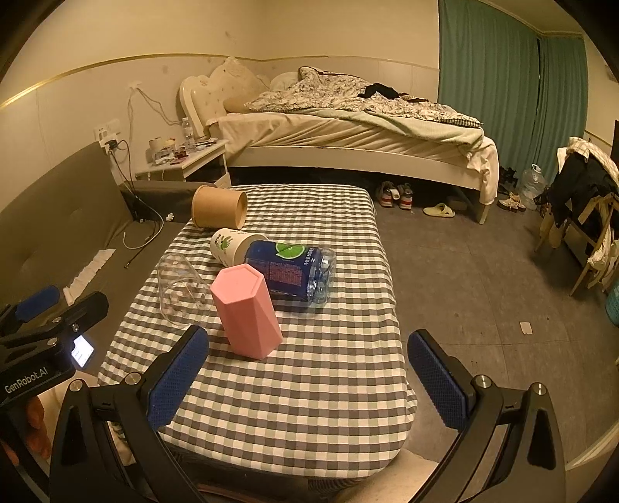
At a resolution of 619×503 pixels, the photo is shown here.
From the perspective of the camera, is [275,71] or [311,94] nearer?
[311,94]

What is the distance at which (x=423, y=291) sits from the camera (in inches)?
38.25

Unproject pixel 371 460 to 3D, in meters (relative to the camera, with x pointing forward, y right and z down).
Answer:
(0.161, 0.059, 0.190)

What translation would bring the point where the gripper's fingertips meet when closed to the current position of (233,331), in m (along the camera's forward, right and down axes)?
(0.094, -0.077, 0.034)

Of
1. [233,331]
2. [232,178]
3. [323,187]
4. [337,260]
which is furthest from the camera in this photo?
[232,178]

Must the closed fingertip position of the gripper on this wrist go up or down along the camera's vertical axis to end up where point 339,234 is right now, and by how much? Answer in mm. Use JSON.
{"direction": "up", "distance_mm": 82}

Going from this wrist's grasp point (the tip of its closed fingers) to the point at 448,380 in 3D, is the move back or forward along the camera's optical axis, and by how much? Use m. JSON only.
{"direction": "back", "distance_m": 0.062}

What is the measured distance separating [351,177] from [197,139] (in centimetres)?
112.4

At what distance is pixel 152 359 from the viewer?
0.240 meters

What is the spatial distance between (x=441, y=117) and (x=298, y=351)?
59.17 inches

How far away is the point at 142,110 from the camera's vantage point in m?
0.921

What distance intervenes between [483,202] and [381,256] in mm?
1412

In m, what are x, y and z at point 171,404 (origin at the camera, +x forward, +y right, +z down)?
(0.064, -0.050, 0.052)

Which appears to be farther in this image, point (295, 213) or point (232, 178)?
point (232, 178)

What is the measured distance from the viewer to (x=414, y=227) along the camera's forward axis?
1.340m

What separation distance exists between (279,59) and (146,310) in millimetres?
3020

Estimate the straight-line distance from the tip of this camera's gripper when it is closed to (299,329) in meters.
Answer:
0.162

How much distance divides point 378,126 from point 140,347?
1.437m

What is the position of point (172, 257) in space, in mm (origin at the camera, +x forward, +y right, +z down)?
(384, -249, -4)

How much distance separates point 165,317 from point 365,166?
1358 millimetres

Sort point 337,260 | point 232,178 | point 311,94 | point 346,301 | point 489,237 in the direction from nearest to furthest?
point 346,301 < point 337,260 < point 489,237 < point 311,94 < point 232,178

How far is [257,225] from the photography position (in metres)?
0.454

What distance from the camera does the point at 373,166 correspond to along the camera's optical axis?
1337 mm

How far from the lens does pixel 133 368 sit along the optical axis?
224 mm

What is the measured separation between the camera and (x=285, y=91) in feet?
4.651

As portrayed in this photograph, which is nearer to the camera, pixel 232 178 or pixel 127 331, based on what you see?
pixel 127 331

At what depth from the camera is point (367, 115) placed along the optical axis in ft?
3.887
